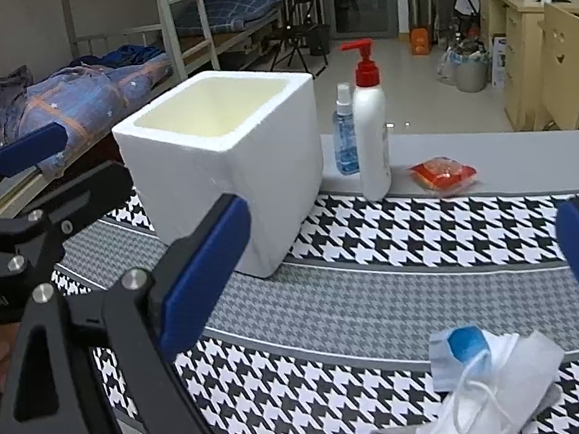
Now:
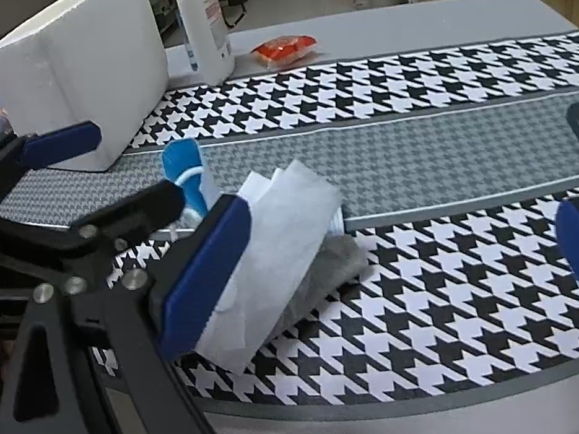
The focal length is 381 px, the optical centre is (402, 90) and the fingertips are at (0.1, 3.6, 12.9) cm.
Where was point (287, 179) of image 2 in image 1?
[529, 345]
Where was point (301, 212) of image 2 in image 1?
[543, 368]
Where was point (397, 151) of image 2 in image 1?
[567, 298]
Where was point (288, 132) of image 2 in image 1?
[468, 269]
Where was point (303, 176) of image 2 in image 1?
[542, 342]
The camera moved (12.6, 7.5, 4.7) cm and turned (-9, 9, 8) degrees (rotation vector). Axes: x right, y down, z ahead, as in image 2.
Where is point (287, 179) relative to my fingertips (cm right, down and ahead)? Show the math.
In image 1: (529, 345)
Lens distortion: too large to triangulate
Estimated depth ≈ 17.9 cm
Right of the camera ≈ -5.7 cm
Down from the camera ≈ 4.4 cm
From the fingertips = (right, down, depth) - fingertips = (-5.7, 4.4, 17.9) - (0.1, 3.6, 12.9) = (-5.8, 0.8, 5.0) cm
Between the fingers? no
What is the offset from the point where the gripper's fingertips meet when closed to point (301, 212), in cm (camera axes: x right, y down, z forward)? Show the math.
In image 1: (543, 368)
Lens distortion: too large to triangulate
Estimated depth ≈ 17.3 cm
Right of the camera ≈ -4.9 cm
Down from the camera ≈ 5.9 cm
From the fingertips = (right, down, depth) - fingertips = (-4.9, 5.9, 17.3) - (0.1, 3.6, 12.9) = (-5.0, 2.3, 4.4) cm
Between the fingers? no
